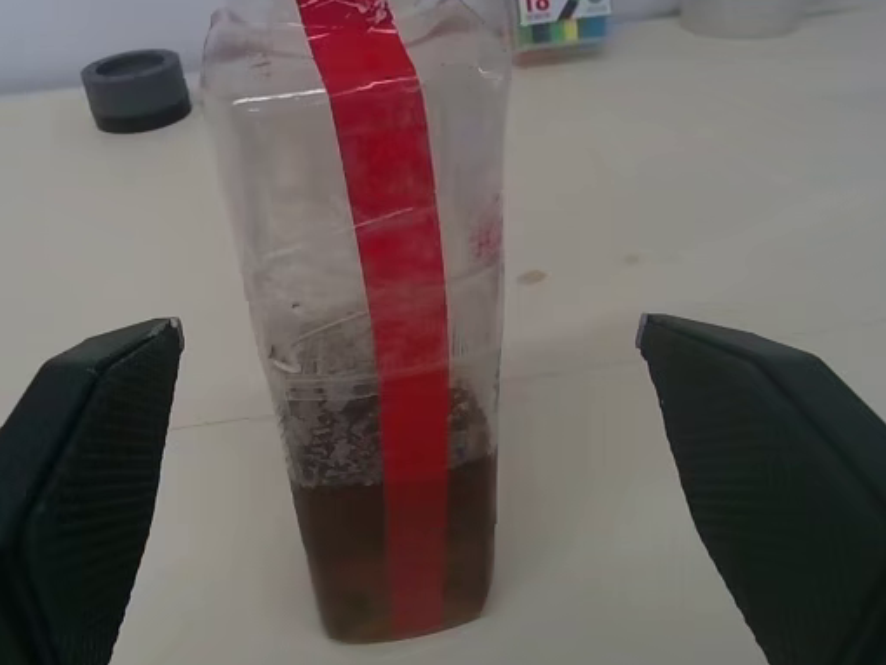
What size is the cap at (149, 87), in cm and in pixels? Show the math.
Physical size ~ 6.0 cm
Edge pixels: (91, 104), (183, 78)
Size in the image = sqrt((183 - 91)**2 + (104 - 78)**2) = 96 px
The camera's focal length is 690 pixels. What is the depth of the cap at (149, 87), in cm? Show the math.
Distance = focal length * physical size / size in the image = 690 * 6.0 / 96 = 43.1 cm
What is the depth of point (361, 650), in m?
0.156
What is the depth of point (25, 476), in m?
0.062
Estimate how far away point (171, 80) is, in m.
0.438
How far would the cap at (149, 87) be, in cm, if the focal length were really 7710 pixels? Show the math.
Distance = focal length * physical size / size in the image = 7710 * 6.0 / 96 = 481.9 cm
